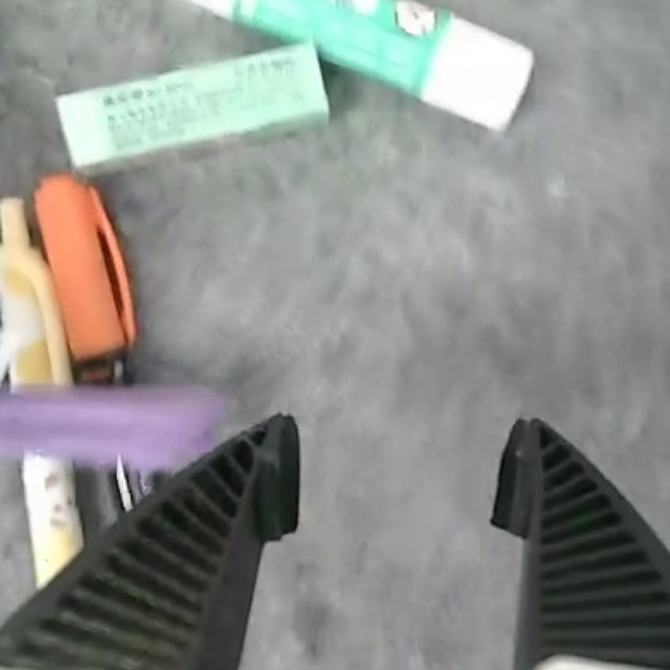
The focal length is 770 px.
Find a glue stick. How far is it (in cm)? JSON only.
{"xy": [471, 73], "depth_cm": 17.9}
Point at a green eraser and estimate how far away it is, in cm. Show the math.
Location: (272, 90)
Edge pixels: (64, 135), (321, 80)
Apparent size = sqrt((321 - 64)^2 + (135 - 80)^2) = 263 px
True size ≈ 5.9 cm
Distance = focal length * true size / apparent size = 770 * 5.9 / 263 = 17.3 cm
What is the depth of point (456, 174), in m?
0.196
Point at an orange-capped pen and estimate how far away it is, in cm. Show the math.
Location: (81, 244)
Edge pixels: (63, 174), (116, 382)
Apparent size = sqrt((116 - 63)^2 + (382 - 174)^2) = 215 px
True size ≈ 5.0 cm
Distance = focal length * true size / apparent size = 770 * 5.0 / 215 = 17.9 cm
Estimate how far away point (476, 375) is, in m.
0.196
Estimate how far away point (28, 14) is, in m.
0.189
